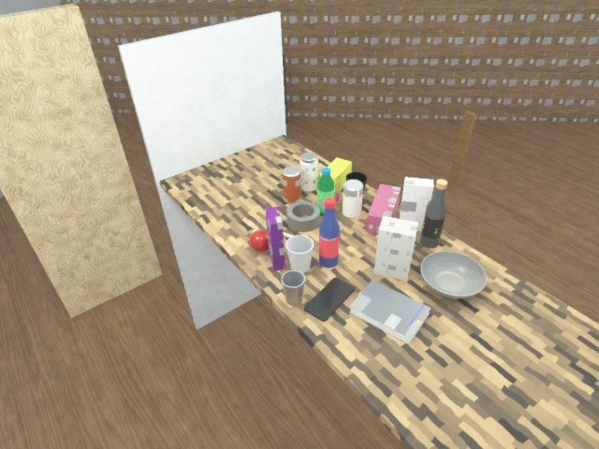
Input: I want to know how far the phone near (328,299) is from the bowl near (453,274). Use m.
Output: 0.38m
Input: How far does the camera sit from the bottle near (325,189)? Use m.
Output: 1.45m
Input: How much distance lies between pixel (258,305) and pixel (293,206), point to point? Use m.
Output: 1.10m
